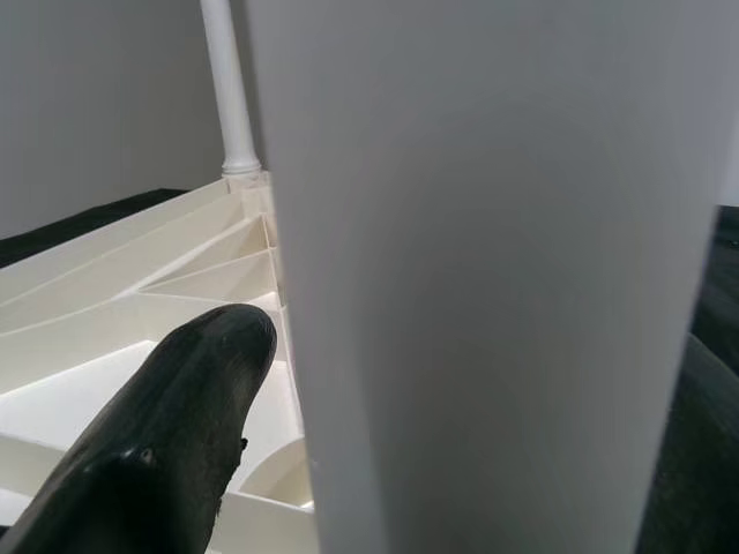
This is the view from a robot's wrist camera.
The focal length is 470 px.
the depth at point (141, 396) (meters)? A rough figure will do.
0.06 m
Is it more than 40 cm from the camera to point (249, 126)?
Yes
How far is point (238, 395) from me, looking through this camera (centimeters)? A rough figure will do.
8 cm
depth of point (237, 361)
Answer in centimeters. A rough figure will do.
8 cm
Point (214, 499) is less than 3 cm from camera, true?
No
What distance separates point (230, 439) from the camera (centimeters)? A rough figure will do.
8 cm
